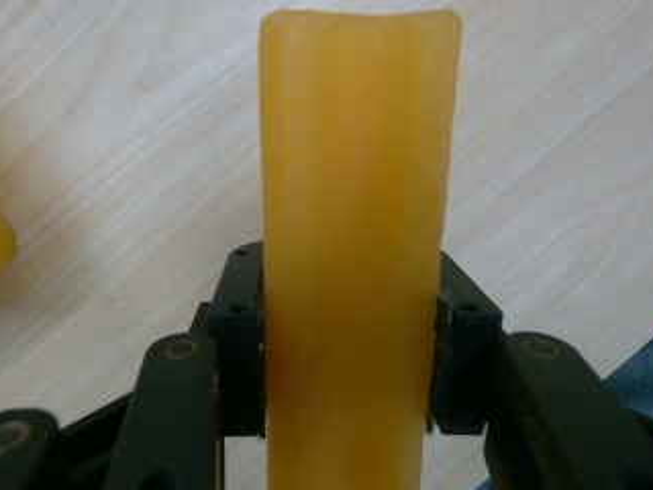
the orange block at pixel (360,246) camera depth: 7.1 cm
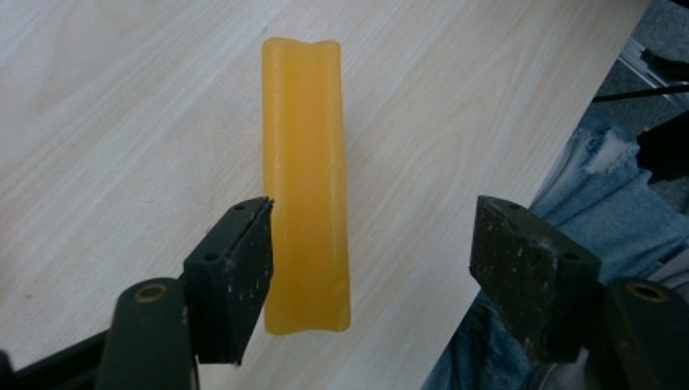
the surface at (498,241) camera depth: 8.9 cm
